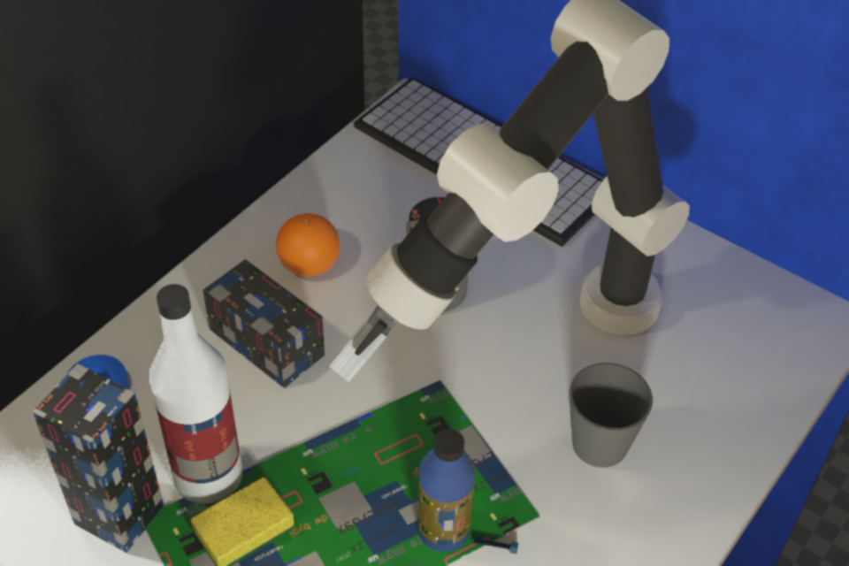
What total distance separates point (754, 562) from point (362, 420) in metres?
0.912

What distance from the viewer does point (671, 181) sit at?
1.631 m

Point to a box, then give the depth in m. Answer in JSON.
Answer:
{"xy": [100, 456], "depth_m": 1.183}

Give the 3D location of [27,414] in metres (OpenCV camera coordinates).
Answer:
(-0.454, 0.150, 1.428)

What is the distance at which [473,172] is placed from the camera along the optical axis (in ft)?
3.610

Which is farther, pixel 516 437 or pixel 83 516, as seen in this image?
pixel 516 437

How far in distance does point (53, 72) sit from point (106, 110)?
0.362 feet

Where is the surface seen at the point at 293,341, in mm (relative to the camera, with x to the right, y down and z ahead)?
(-149, 67, 1416)

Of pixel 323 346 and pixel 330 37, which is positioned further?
pixel 330 37

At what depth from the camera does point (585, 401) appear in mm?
1405

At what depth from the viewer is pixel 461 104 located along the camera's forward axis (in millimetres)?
1779

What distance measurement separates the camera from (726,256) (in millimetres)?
1614

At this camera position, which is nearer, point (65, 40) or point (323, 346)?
point (65, 40)

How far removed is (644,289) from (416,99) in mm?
477

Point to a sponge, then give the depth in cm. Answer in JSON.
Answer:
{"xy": [242, 523], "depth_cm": 130.5}

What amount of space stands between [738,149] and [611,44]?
18.04 inches

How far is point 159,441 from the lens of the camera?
1407mm

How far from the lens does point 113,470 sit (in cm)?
121.7

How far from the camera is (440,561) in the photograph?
1.312m
